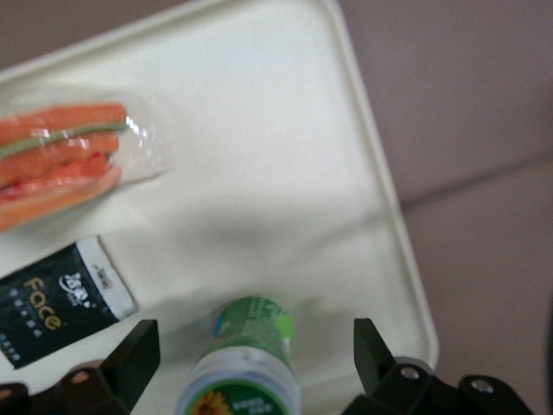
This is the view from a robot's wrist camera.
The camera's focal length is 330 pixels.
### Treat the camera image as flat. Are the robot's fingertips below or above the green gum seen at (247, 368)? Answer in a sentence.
The robot's fingertips appear above the green gum seen at (247, 368) in the camera image.

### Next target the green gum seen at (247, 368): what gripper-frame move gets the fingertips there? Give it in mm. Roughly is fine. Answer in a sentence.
Travel 2 mm to the left, 3 mm down and 31 mm back.

